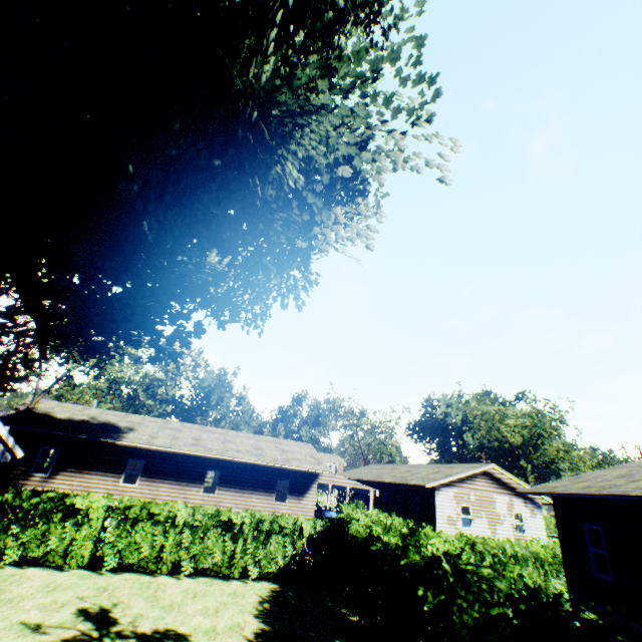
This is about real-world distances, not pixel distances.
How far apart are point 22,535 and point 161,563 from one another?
458 cm

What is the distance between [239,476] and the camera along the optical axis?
895 inches

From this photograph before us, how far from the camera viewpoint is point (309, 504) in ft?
77.0

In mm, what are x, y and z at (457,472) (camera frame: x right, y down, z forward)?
(10737, 11917, 25172)

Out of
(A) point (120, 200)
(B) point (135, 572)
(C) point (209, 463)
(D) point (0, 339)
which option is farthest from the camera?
(C) point (209, 463)

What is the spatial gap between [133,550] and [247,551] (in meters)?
4.02

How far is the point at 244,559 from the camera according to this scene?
12383mm

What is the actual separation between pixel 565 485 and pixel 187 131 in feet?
57.2

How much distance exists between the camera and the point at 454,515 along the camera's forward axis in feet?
78.6

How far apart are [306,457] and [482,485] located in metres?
14.2

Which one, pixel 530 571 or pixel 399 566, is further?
pixel 530 571

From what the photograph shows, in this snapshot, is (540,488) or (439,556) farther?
(540,488)

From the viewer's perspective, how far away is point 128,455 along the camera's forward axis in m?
21.2

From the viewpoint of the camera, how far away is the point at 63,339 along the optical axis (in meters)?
14.0

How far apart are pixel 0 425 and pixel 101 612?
806 cm

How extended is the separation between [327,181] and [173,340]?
10375 millimetres

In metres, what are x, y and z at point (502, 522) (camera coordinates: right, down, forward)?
(14.07, 15.62, 24.94)

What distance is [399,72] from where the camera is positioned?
9.78 m

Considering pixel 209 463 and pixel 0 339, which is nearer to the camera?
pixel 0 339

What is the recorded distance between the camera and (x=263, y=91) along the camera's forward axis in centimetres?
582

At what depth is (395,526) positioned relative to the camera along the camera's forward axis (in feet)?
27.8

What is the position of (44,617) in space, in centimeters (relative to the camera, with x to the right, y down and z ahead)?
(-671, 720, 780)

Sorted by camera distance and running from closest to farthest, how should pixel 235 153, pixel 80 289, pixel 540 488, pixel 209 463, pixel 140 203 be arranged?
pixel 235 153 < pixel 140 203 < pixel 80 289 < pixel 540 488 < pixel 209 463
